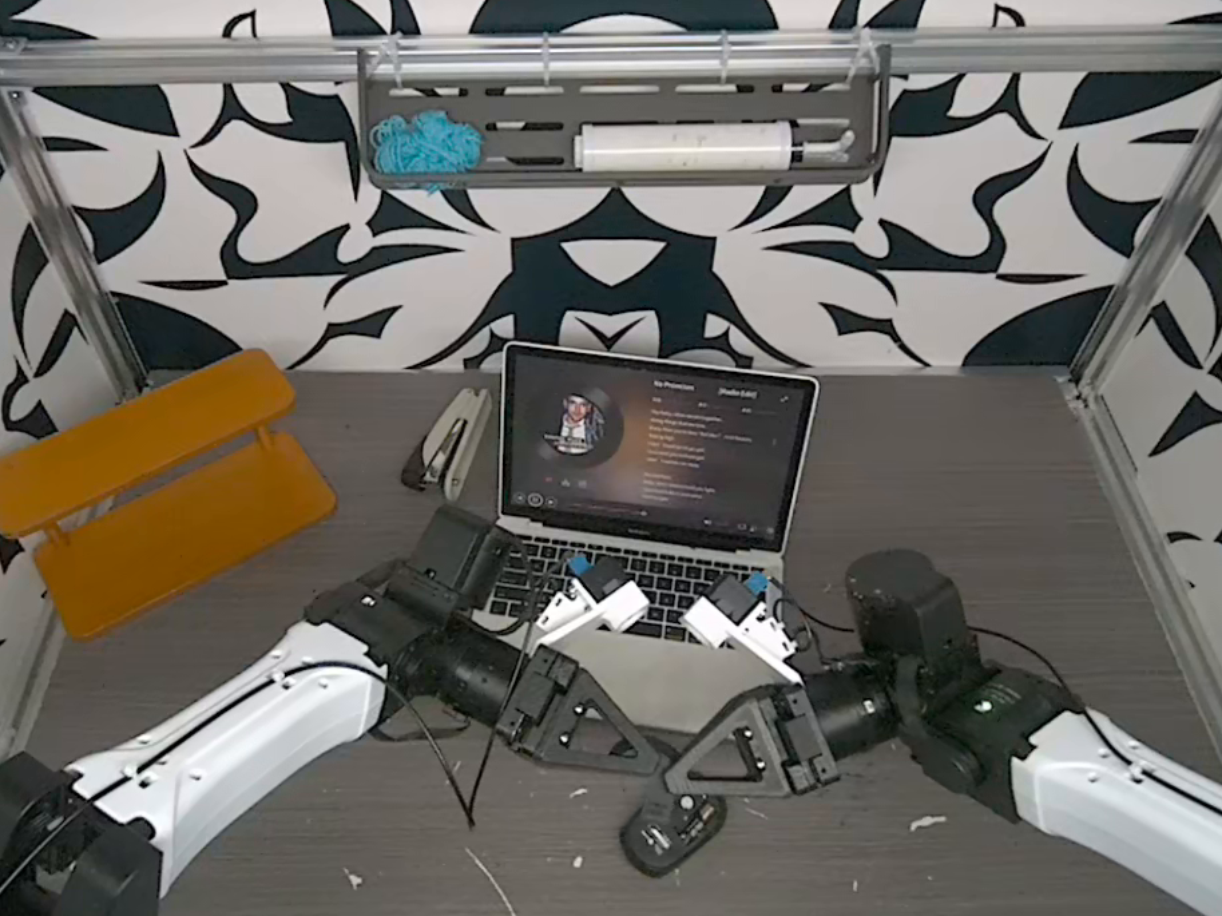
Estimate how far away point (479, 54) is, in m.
0.94
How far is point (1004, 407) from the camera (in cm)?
121.4
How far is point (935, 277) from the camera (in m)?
1.17
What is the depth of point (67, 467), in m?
0.95
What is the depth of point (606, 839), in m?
0.87
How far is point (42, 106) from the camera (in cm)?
98.7
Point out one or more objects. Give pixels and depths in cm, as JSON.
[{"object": "orange two-tier stand", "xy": [137, 496], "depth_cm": 109.1}, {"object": "white roll", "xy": [689, 146], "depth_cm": 90.8}, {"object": "black silver stapler", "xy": [448, 456], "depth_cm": 110.3}, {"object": "teal scrubber ball", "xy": [433, 146], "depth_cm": 92.0}]
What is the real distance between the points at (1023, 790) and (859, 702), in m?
0.11
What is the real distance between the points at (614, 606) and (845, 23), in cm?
60.3
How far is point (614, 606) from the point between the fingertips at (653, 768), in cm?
11.0
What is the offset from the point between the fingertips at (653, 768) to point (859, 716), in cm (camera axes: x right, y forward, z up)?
13.2, -1.5, 3.8
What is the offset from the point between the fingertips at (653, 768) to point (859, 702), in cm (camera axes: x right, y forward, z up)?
13.3, -1.2, 4.6
